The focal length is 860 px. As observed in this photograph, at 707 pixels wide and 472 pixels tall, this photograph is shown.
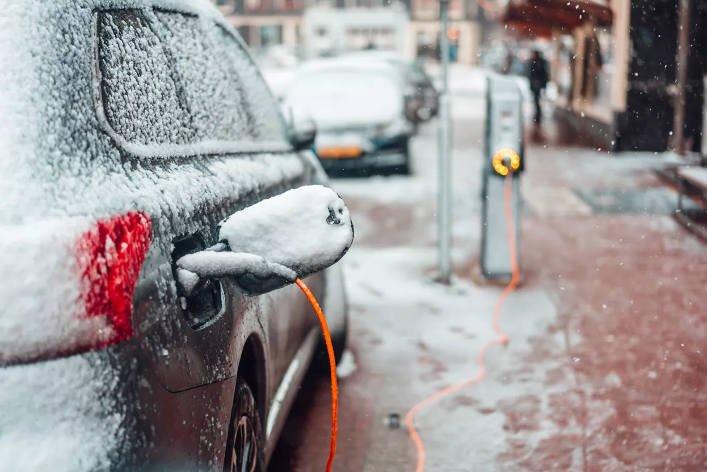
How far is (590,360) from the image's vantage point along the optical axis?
490 centimetres

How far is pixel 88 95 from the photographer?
1.94 metres

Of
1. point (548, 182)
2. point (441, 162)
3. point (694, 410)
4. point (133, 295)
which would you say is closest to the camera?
point (133, 295)

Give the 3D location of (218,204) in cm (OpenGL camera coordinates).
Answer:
(-38, 9, -246)

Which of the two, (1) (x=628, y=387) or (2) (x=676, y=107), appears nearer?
(1) (x=628, y=387)

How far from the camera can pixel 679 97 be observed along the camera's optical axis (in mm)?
12013

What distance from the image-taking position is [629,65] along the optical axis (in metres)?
13.3

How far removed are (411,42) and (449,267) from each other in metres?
65.7

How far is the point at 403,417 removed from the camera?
4210 mm

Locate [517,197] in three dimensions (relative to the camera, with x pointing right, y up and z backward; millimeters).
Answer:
(1237, 286, -6505)

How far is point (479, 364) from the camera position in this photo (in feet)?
16.1

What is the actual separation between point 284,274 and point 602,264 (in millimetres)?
5443

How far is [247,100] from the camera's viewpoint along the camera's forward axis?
3.52 metres

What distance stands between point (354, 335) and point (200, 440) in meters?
3.47

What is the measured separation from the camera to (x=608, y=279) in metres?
6.66

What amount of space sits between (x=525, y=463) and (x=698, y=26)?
10148 mm

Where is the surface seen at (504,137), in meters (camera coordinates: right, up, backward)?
(1.10, 0.72, -6.29)

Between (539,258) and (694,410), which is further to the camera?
(539,258)

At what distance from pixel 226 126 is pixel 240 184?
1.29ft

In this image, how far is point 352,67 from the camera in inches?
518

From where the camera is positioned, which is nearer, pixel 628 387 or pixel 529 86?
pixel 628 387

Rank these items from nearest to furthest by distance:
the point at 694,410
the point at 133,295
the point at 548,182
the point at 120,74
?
the point at 133,295, the point at 120,74, the point at 694,410, the point at 548,182

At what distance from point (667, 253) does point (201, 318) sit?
6.03 metres
